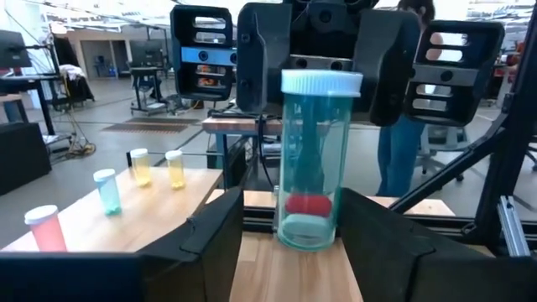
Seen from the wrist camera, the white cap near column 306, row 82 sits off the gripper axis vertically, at forty-seven millimetres up.
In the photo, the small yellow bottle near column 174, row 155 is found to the left of the gripper.
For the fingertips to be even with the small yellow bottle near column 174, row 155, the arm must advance three hundred thirty-one millimetres.
